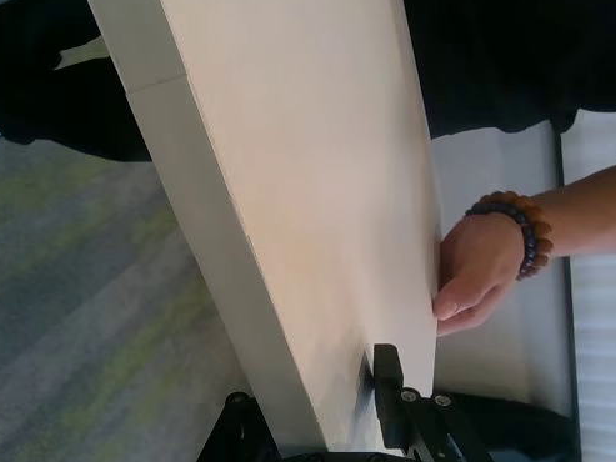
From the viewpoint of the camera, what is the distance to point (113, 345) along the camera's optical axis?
1.111 metres

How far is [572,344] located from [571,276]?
22.4 cm

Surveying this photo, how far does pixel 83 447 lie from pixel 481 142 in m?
1.166

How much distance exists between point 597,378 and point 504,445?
1.098 ft

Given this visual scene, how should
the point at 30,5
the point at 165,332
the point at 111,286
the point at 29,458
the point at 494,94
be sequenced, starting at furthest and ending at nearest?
the point at 165,332 → the point at 111,286 → the point at 29,458 → the point at 30,5 → the point at 494,94

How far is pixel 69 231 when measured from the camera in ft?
3.376

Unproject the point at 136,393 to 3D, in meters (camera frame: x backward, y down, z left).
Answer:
(-1.162, 0.386, 0.404)

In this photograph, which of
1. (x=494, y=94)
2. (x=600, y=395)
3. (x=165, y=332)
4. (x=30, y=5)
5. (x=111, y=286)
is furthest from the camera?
(x=600, y=395)

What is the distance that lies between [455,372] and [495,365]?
0.130 metres

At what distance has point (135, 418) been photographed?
45.23 inches

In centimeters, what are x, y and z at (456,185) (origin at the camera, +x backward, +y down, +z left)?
(-134.4, -12.4, -40.5)

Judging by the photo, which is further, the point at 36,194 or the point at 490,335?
the point at 490,335

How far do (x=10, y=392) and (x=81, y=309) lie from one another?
0.215 metres

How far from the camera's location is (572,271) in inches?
52.42

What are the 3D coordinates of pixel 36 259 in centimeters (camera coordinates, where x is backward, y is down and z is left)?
(-95.0, 5.5, 52.7)

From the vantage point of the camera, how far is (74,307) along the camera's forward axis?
3.357ft

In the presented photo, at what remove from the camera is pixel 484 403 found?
1.529m

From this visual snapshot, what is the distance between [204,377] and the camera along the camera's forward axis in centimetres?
142.2

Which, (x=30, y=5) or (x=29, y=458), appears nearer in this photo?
(x=30, y=5)

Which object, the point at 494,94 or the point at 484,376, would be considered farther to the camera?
the point at 484,376

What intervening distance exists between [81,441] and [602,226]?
1018 mm

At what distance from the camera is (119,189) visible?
1.181 m

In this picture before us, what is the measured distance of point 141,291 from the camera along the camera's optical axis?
3.986ft
